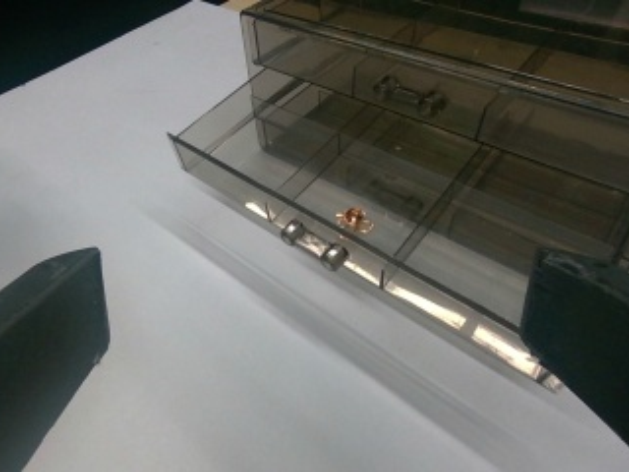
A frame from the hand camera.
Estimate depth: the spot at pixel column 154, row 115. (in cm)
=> approximately 36.7cm
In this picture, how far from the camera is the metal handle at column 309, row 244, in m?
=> approximately 0.210m
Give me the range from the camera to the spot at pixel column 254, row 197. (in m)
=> approximately 0.226m
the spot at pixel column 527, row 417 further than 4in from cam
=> yes
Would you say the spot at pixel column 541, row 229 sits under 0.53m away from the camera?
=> yes
